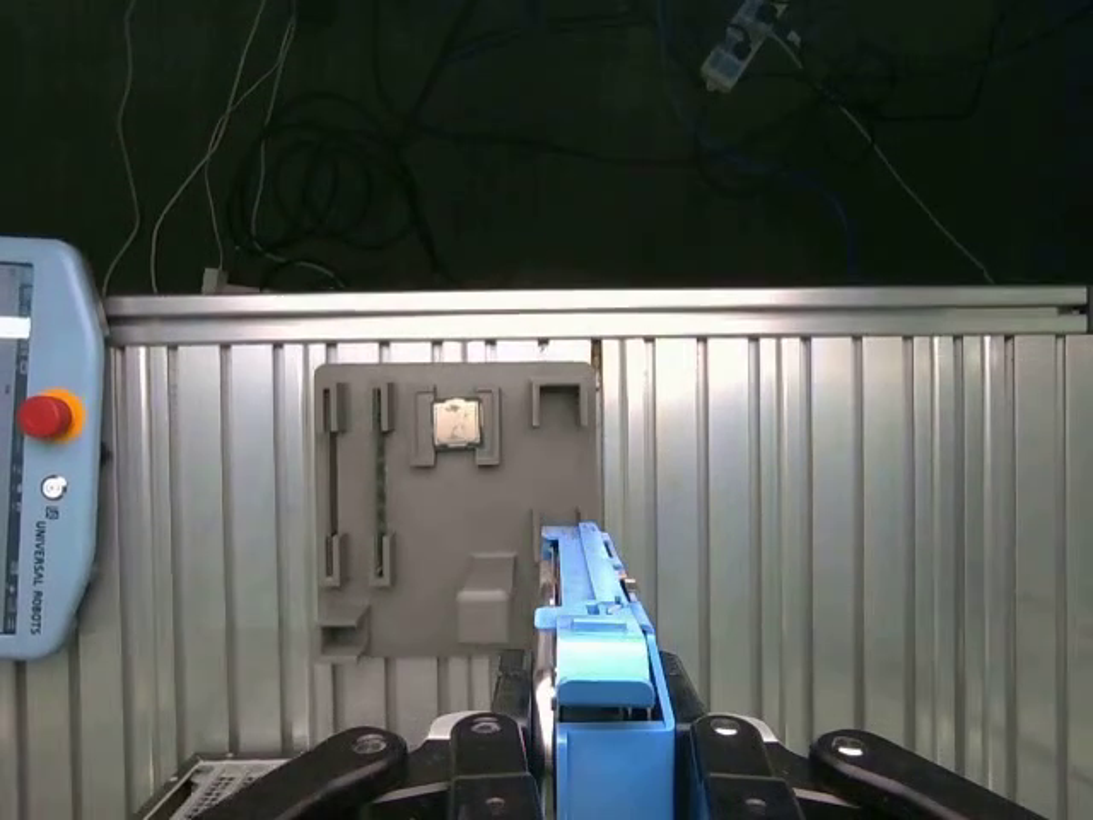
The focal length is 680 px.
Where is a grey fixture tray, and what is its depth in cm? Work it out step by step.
Location: (410, 515)
Edges: (452, 363), (456, 653)
Span in the image = sqrt((456 - 452)^2 + (653 - 363)^2) = 290 px
Actual span: about 21.8 cm
Distance from the camera = focal length * actual span / span in the image = 680 * 21.8 / 290 = 51.1 cm
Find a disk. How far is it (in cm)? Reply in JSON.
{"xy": [598, 675], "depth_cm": 12.2}
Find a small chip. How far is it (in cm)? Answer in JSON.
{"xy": [455, 424], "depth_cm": 49.2}
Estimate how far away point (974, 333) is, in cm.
51.8
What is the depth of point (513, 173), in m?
1.34
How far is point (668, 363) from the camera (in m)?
0.51
